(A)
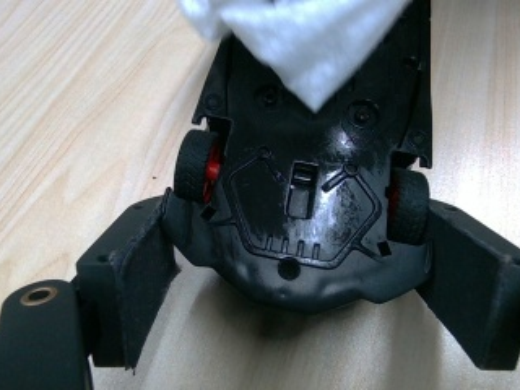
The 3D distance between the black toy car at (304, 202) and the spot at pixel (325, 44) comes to 3.4 cm.
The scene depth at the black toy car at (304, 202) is 7.9 cm.
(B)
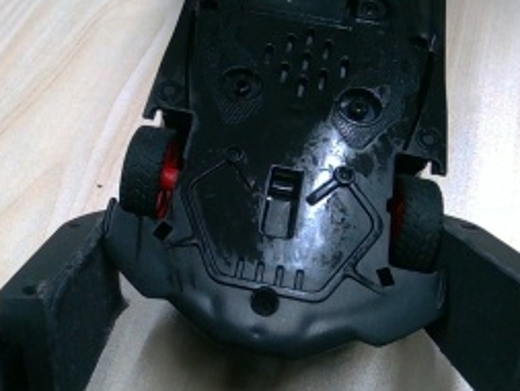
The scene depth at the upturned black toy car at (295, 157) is 8.3 cm.
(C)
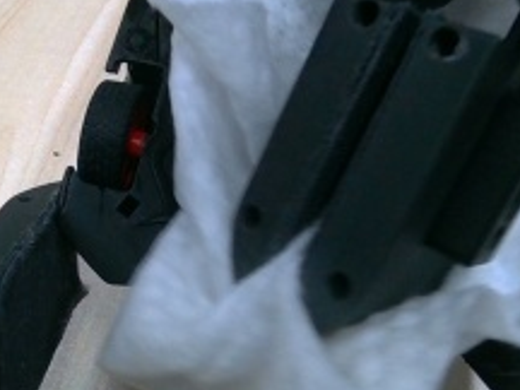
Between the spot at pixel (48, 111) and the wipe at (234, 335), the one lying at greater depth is the spot at pixel (48, 111).
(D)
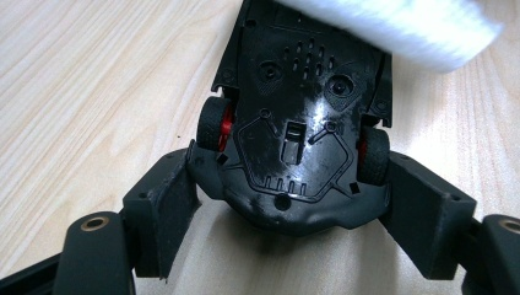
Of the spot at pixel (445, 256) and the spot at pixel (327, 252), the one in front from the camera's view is the spot at pixel (445, 256).
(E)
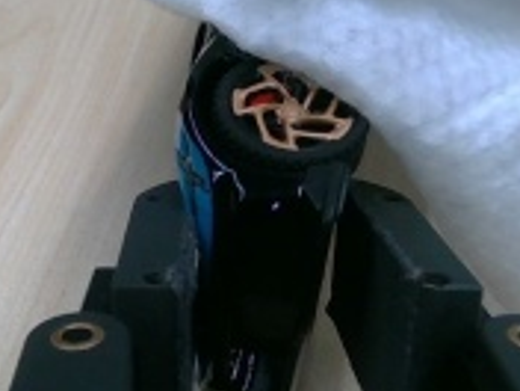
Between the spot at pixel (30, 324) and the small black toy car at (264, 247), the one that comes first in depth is the small black toy car at (264, 247).
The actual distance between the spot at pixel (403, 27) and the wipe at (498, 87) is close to 1.6 cm.
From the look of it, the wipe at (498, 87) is 9.1 cm from the camera.
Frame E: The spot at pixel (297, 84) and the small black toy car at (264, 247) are 2.1 cm apart.
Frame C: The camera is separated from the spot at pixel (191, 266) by 6.9 cm.
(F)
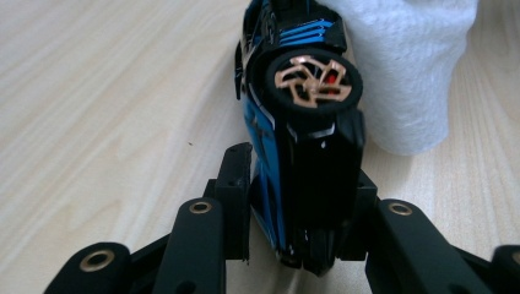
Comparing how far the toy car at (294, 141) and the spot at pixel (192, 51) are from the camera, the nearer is the toy car at (294, 141).
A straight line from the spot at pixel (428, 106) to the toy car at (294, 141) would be 7.3 cm long.
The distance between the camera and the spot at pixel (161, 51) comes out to 17.9 cm.
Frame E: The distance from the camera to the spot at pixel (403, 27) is 8.8 cm.
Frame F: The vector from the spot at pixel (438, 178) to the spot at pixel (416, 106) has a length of 4.0 cm.
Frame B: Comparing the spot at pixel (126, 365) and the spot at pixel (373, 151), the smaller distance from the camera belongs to the spot at pixel (373, 151).
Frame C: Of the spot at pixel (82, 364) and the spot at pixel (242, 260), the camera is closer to the spot at pixel (242, 260).
